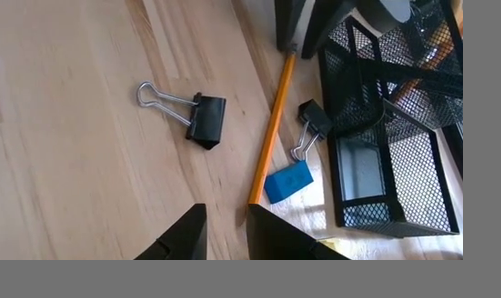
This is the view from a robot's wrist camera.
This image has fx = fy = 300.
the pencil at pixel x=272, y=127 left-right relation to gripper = right
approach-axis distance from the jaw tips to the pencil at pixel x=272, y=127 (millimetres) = 130
